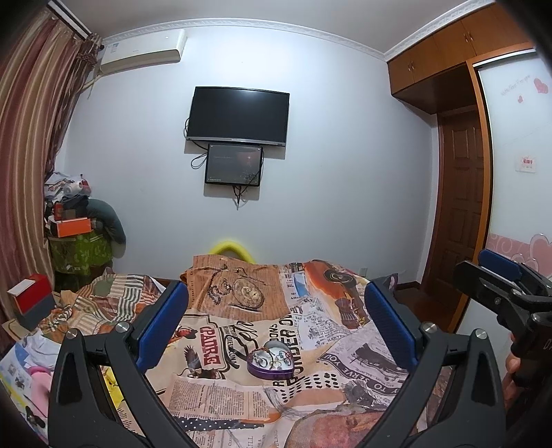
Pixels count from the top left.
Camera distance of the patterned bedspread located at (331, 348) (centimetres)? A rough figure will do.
about 42 cm
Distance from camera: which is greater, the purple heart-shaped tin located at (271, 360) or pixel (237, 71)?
pixel (237, 71)
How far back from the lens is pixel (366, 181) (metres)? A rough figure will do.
about 1.71 m
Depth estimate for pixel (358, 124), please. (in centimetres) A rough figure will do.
about 162 cm
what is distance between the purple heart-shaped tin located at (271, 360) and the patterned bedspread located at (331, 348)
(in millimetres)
about 143 mm
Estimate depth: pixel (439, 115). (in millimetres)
about 1621 mm
